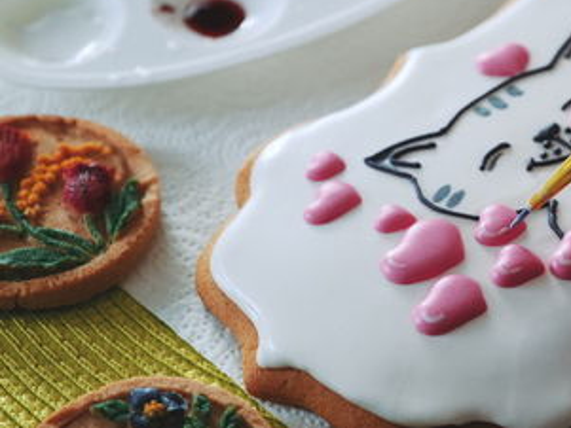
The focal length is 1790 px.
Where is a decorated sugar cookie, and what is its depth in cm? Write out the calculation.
Position in the image: (156, 408)
Edge pixels: (38, 427), (255, 410)
Apparent span = sqrt((255 - 38)**2 + (427 - 410)**2) = 218 px
True span ~ 5.8 cm
Distance = focal length * true span / apparent span = 1790 * 5.8 / 218 = 47.6 cm
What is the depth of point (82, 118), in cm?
56.6
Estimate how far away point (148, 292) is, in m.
0.522
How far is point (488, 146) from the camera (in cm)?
52.3
